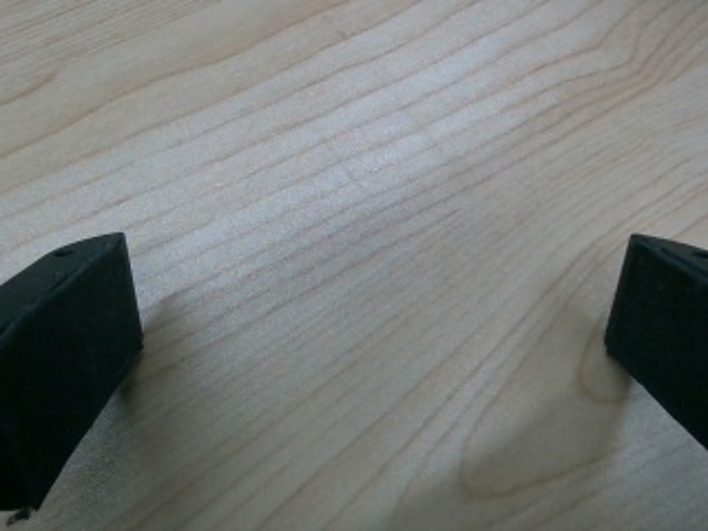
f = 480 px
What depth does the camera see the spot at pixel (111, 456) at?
~86 millimeters
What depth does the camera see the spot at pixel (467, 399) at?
~93 millimeters
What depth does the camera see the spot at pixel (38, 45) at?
~121 millimeters
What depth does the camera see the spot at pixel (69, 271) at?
~67 millimeters
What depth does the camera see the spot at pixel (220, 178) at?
~108 millimeters
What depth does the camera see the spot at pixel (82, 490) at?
~84 millimeters
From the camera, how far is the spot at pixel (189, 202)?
~106 millimeters
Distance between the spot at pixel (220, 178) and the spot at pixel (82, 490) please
~67 millimeters
